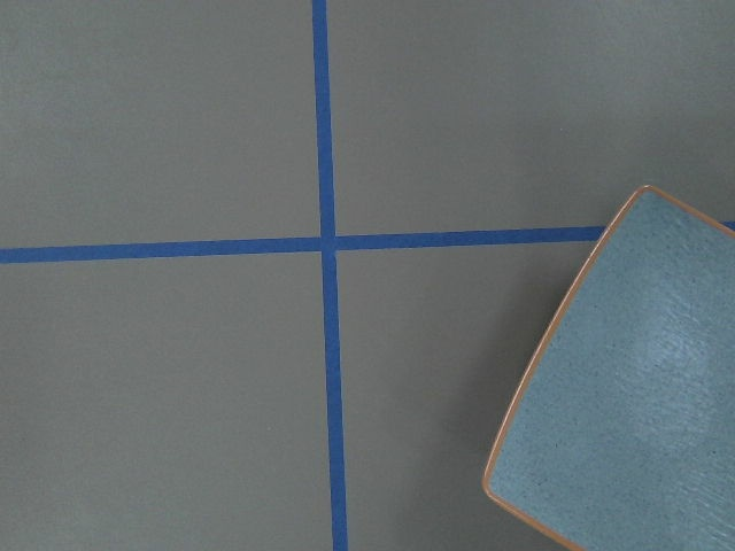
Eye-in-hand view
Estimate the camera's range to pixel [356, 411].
It's about 36.8 cm away.
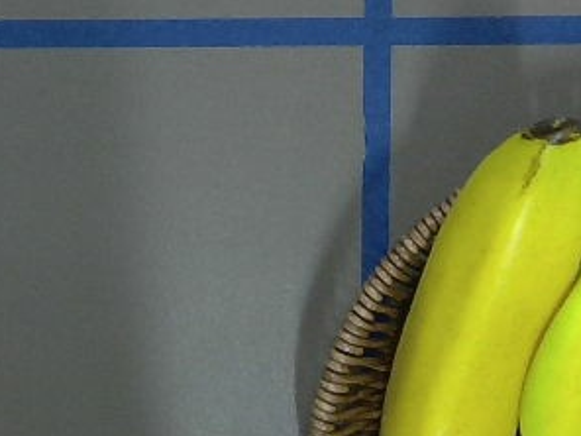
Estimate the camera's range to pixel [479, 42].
It's about 32.9 cm away.
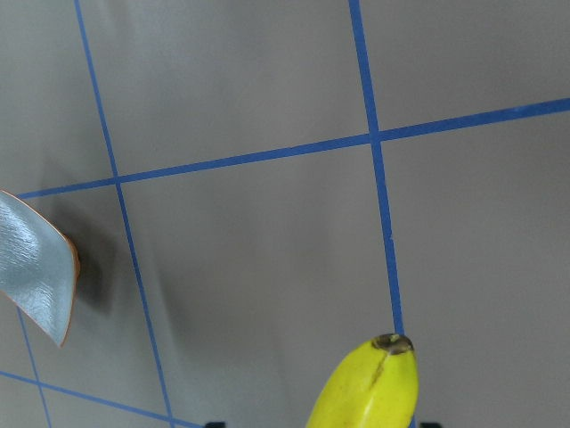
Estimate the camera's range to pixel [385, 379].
It's about 16.8 cm away.
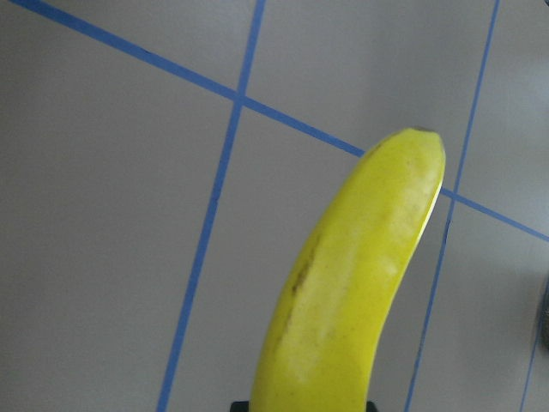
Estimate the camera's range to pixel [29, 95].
It's about 30.1 cm away.
